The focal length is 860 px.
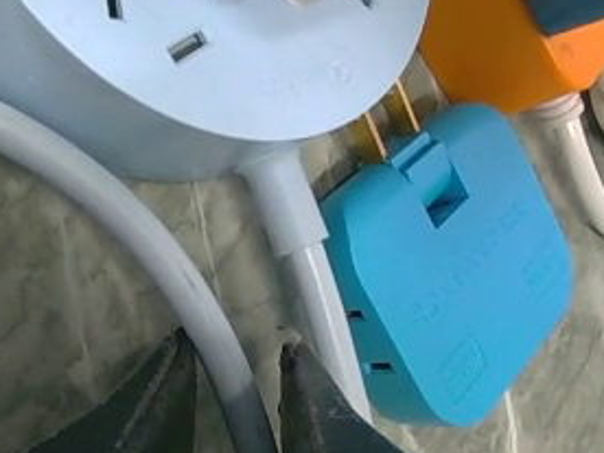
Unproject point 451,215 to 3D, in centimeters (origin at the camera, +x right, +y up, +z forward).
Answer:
(3.2, 0.2, 18.3)

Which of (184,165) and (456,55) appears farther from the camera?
(456,55)

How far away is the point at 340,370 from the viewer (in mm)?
161

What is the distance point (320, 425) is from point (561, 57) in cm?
12.0

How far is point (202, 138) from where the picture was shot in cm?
13.1

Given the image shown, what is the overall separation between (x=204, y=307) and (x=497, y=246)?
7.7cm

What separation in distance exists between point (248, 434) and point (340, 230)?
0.043m

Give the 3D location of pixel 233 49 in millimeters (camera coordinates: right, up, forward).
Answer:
(-11, 27, 133)

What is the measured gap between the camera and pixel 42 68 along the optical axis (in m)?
0.121

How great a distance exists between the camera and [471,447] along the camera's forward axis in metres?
0.201

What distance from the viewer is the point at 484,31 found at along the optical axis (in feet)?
0.621

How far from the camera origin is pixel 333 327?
16.1cm

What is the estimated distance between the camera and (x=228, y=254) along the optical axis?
6.45 inches

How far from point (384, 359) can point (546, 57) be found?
0.245ft

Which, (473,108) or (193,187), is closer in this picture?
(193,187)

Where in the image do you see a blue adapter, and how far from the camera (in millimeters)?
(449, 263), 180 millimeters

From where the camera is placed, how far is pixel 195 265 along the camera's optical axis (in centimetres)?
14.5
